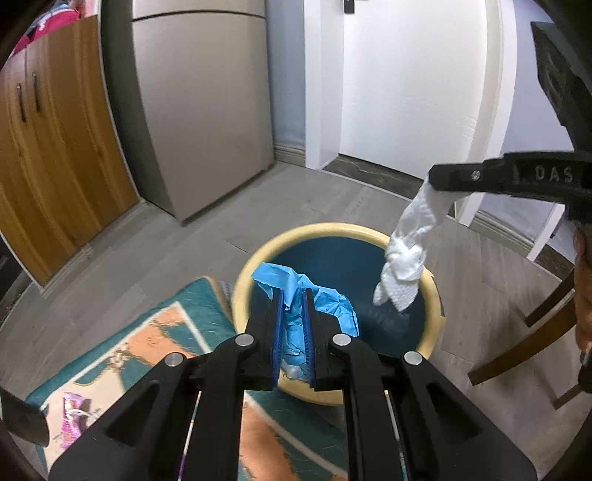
Query: What's the range from the camera to pixel (154, 232)? Answer in a sentence.
Result: It's 75.4 cm away.
Query: how far away is pixel (120, 364) from the camera in this shot
Tell me briefly.
Result: Somewhere near 20.8 cm.
Query: How far off is pixel (383, 148) from whoever took this picture? Answer in a sentence.
Result: It's 102.7 cm away.
Query: Tell me how far into the scene pixel (357, 250) sits, measured from the camera. Tell me briefly.
Result: About 35.2 cm from the camera.
Query: distance from camera to pixel (150, 194)? Tell me briefly.
Result: 78.3 cm, roughly.
Query: Could you estimate how far pixel (245, 63) is from the camera? Answer in a sentence.
Result: Pixel (245, 63) sits about 64.7 cm away.
Query: How much distance separates the camera from pixel (225, 363)? Answer in a sentence.
Result: Its depth is about 6.5 cm.
Query: Please give distance of pixel (357, 250) from pixel (245, 63). Tell me briefly.
Result: Straight line: 80.0 cm.
